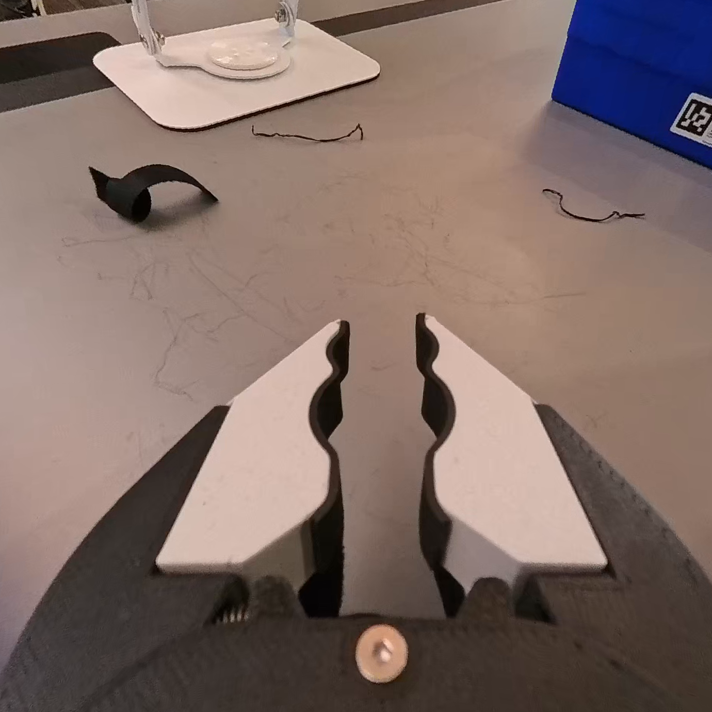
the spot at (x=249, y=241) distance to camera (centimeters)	26.5
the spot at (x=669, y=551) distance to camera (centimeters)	6.0
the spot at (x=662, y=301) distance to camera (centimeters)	24.6
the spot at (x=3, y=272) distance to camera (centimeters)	24.4
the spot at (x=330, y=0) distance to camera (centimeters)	53.6
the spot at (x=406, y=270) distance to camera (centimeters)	25.5
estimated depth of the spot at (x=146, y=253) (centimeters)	25.7
